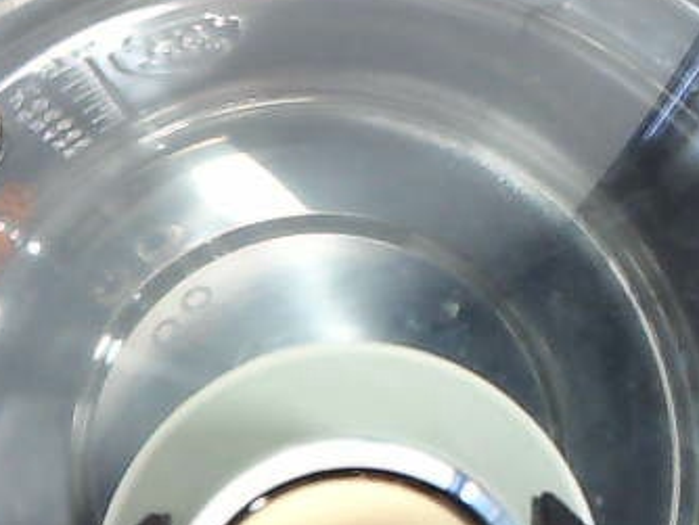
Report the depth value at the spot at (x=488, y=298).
10.6 in
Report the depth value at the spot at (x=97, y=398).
10.5 in
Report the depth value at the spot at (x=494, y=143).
9.5 in
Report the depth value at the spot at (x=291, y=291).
10.3 in
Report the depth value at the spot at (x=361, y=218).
10.1 in
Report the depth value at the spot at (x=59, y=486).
10.2 in
